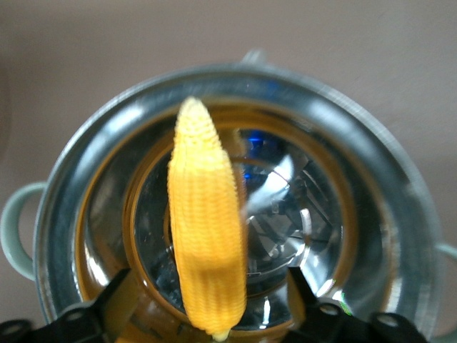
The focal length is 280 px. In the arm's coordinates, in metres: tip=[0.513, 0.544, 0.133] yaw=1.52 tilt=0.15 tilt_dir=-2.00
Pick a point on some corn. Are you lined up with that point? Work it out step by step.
Corn: pixel (207, 236)
Going straight down, the gripper lands at: (214, 267)
Error right in the image ≈ -0.003 m
Error up in the image ≈ 0.022 m
Image right, in the arm's axes = (cos(yaw), sin(yaw)) = (cos(1.52), sin(1.52)) = (0.051, 0.999)
Image up, in the arm's axes = (-sin(yaw), cos(yaw)) = (-0.999, 0.051)
Move = error right × image right + error up × image up = -0.003 × (0.051, 0.999) + 0.022 × (-0.999, 0.051) = (-0.022, -0.002) m
Target = tip + move = (0.513, 0.544) + (-0.022, -0.002) = (0.491, 0.542) m
Distance to move = √((-0.022)² + (-0.002)²) = 0.022 m
Lined up (within 0.02 m)? 0.022 ≥ 0.02, so no
